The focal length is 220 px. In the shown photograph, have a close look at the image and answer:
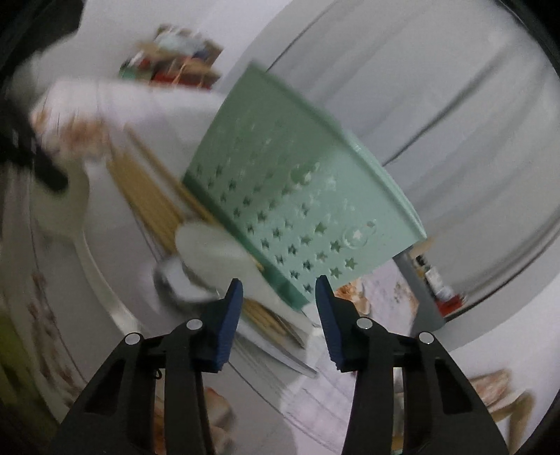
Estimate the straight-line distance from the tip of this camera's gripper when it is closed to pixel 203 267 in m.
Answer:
0.059

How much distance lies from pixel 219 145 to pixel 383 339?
5.99 inches

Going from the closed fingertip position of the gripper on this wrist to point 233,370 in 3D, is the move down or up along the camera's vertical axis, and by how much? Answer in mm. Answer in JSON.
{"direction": "down", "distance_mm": 58}

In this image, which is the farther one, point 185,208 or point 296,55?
point 296,55

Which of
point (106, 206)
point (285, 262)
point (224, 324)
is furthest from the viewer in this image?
point (285, 262)

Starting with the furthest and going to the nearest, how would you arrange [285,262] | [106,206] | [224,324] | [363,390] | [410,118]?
[410,118] > [285,262] > [106,206] > [224,324] > [363,390]

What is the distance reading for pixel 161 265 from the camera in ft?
0.437

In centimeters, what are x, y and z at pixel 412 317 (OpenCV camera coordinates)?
(28.3, 18.2, 36.0)

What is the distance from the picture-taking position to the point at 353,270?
6.68 inches

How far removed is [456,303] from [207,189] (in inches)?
52.50

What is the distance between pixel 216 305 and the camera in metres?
0.089

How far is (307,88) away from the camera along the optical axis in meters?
1.109

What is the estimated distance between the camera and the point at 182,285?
13.0 centimetres

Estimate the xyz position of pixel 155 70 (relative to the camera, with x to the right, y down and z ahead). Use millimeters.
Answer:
(-663, -865, 778)

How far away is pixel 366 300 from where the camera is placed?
0.912 feet

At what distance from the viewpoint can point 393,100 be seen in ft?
2.941

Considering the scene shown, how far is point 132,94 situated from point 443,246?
1.474 meters

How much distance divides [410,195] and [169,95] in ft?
3.844

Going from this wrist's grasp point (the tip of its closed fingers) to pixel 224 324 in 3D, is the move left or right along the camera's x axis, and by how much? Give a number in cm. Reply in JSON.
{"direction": "left", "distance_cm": 2.2}

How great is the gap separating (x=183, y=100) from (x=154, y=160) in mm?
185

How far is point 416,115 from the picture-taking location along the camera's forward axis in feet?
2.773

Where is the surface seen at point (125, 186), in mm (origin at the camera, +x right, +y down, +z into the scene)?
(-125, -37, 142)

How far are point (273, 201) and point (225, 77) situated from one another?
123.5cm

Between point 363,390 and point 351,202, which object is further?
point 351,202

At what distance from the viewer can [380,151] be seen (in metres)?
1.019

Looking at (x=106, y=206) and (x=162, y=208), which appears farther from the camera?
(x=162, y=208)

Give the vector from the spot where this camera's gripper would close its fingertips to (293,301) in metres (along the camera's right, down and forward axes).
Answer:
(0.014, 0.032, 0.069)
